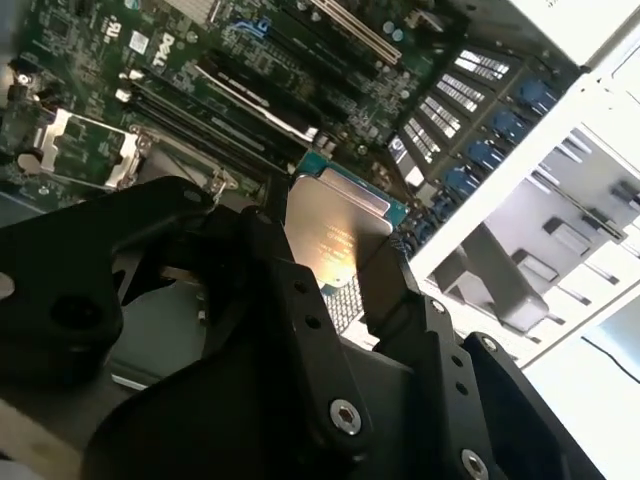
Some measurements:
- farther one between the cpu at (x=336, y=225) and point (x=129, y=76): Point (x=129, y=76)
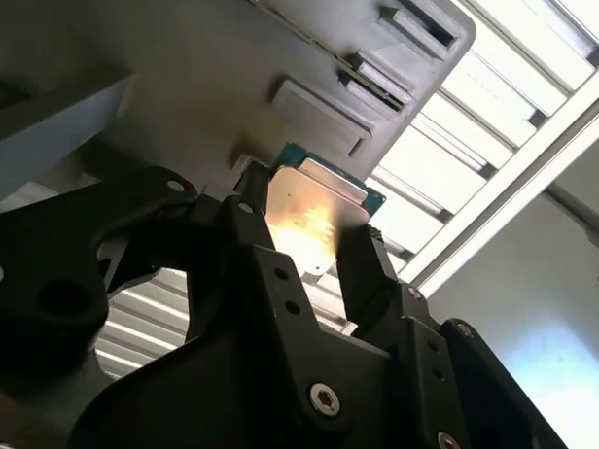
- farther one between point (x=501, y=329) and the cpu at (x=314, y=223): Point (x=501, y=329)
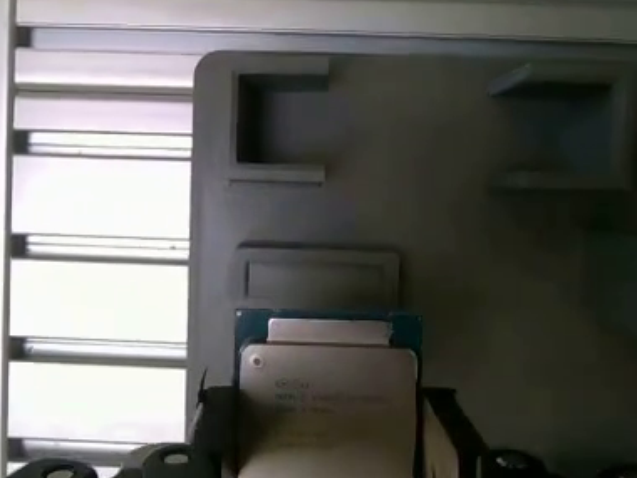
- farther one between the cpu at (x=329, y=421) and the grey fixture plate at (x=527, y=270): The grey fixture plate
